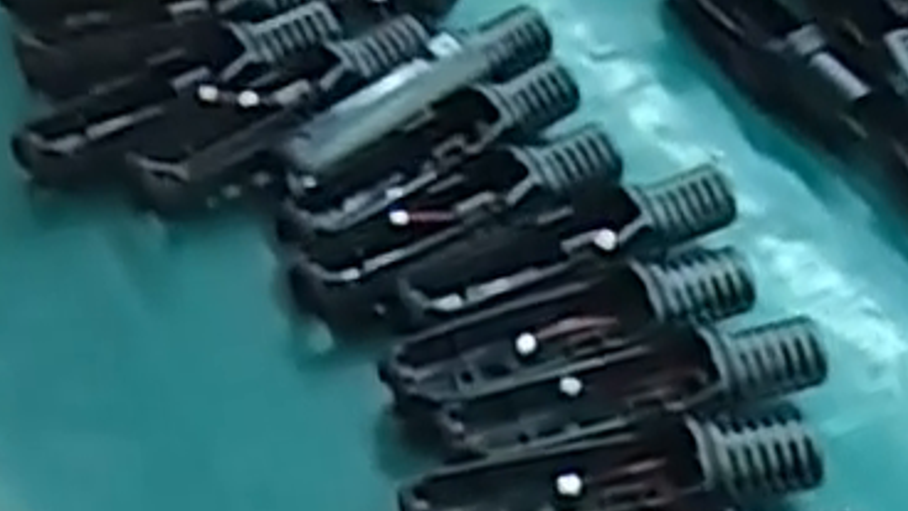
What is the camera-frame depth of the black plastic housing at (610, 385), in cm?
48.9
